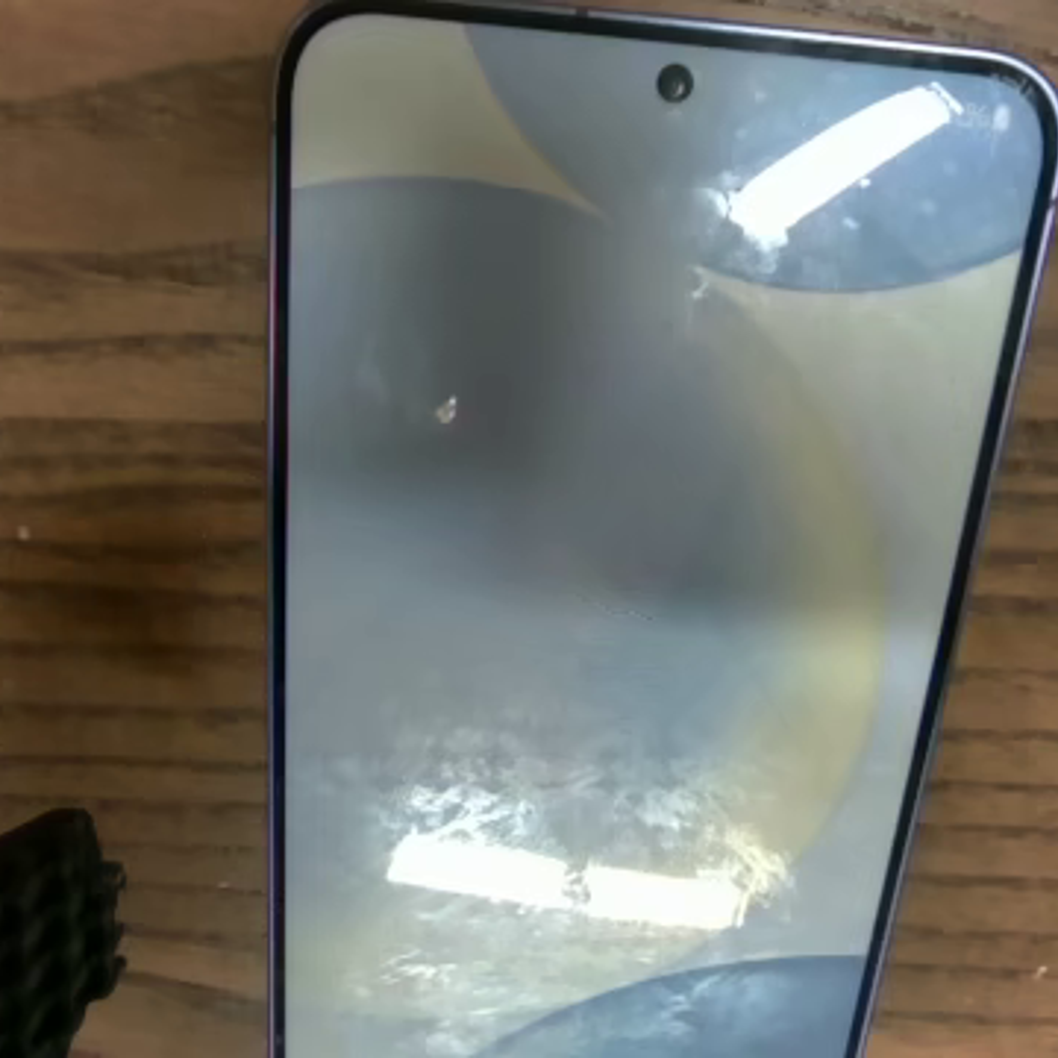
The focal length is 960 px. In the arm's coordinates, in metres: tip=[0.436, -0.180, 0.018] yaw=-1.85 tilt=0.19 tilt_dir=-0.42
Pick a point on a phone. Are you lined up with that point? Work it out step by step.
Phone: pixel (639, 559)
Where the gripper would land: (557, 773)
Offset right in the image: about 0.009 m
Offset up in the image: about 0.027 m
Image right, in the arm's axes = (cos(yaw), sin(yaw)) = (cos(-1.85), sin(-1.85)) = (-0.276, -0.961)
Image up, in the arm's axes = (-sin(yaw), cos(yaw)) = (0.961, -0.276)
Move = offset right * image right + offset up * image up = 0.009 * (-0.276, -0.961) + 0.027 * (0.961, -0.276) = (0.023, -0.016) m
Goal = tip + move = (0.436, -0.180) + (0.023, -0.016) = (0.459, -0.196) m
Distance to move = sqrt(0.023^2 + (-0.016)^2) = 0.028 m
Lined up (within 0.02 m)? 0.028 >= 0.02, so no
